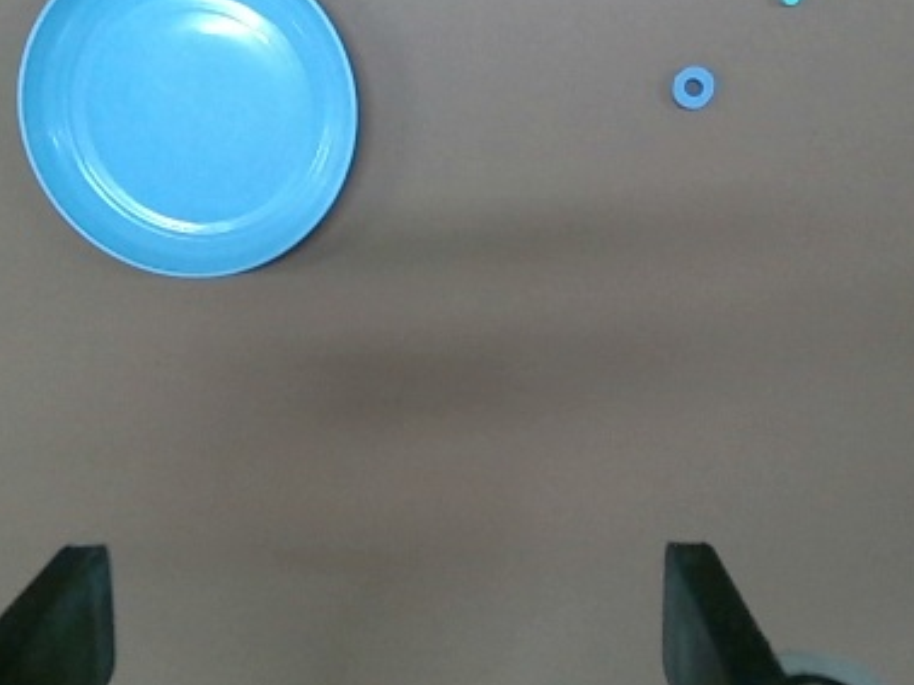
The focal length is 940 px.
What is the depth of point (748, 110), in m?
0.56
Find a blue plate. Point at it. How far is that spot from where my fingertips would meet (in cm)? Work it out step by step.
Where the fingertips would meet: at (391, 563), depth ≈ 16.4 cm
Blue plate: at (187, 88), depth ≈ 55.8 cm
Ahead = object depth − fingertip depth = 55.8 − 16.4 = 39.4 cm
Right of the fingertips ≈ -14.6 cm
Down from the fingertips ≈ -13.4 cm
Distance = √(ahead² + right² + down²) = √(39.4² + (-14.6)² + (-13.4)²) = 44.1 cm
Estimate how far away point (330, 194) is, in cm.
55.2
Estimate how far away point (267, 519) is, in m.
0.62
